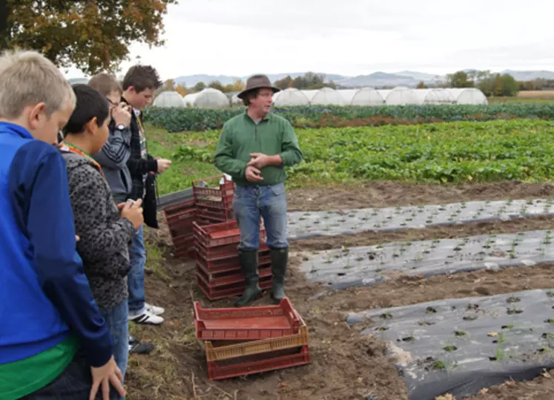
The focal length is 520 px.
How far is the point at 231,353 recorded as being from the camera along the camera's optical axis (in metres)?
3.48

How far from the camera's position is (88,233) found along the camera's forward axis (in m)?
1.90

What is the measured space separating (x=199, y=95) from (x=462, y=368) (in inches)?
2205

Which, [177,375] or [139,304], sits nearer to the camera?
[177,375]

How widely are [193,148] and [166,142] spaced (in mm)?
5895

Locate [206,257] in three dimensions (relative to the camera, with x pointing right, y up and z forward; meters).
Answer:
(-0.67, -0.55, 4.97)

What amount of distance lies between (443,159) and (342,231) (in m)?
7.24

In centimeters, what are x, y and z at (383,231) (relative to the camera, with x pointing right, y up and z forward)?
(138, -41, 684)

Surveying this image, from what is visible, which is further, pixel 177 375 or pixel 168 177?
pixel 168 177

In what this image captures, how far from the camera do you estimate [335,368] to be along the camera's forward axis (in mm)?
3633

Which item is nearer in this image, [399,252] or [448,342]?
[448,342]

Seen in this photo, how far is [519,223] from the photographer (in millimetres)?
7070

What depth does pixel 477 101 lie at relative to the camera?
46656mm

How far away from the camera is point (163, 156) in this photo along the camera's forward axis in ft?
49.8

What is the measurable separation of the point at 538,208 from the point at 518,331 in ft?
14.5

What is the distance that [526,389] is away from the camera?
3182mm

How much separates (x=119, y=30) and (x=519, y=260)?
2085 centimetres

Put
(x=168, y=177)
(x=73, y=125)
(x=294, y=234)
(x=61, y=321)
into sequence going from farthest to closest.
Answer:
(x=168, y=177) > (x=294, y=234) > (x=73, y=125) > (x=61, y=321)

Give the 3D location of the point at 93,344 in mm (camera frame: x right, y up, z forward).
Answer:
(-598, -470, 1706)

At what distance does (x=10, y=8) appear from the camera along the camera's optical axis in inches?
724

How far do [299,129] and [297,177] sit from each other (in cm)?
1314

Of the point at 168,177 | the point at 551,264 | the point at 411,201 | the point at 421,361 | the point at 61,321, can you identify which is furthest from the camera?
the point at 168,177

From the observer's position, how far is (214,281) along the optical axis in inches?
196
